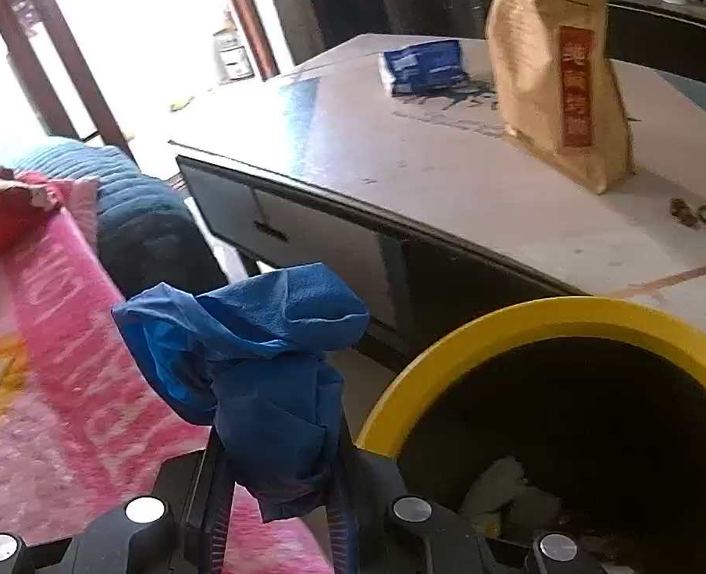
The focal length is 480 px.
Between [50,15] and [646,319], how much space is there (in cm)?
178.0

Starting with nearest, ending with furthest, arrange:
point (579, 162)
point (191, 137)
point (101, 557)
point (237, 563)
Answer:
point (101, 557)
point (237, 563)
point (579, 162)
point (191, 137)

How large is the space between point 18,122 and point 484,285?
160.7cm

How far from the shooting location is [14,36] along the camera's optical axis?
111.7cm

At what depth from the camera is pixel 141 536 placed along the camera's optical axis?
6.6 centimetres

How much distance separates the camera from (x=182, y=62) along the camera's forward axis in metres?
2.509

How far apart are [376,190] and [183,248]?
306 mm

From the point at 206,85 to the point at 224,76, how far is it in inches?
6.26

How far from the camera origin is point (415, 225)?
558mm

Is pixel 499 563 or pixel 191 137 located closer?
pixel 499 563

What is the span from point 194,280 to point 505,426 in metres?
0.533

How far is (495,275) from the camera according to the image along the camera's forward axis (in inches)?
19.49

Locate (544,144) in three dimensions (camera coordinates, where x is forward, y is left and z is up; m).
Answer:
(0.561, -0.248, 0.179)

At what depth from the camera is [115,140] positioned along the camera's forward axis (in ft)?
5.144

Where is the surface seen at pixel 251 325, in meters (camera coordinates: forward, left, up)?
(0.094, 0.020, -0.008)

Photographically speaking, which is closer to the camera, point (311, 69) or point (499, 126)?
point (499, 126)

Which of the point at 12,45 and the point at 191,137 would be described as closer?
the point at 191,137

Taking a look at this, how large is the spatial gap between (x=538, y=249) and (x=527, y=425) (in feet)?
0.646

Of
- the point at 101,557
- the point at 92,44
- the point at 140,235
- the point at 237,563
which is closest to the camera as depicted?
the point at 101,557

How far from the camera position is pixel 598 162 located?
1.679 feet

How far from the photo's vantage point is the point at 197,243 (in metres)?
0.741

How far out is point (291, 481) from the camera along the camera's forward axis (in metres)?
0.090

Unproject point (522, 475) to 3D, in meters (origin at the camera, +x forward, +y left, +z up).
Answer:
(0.378, -0.152, -0.159)
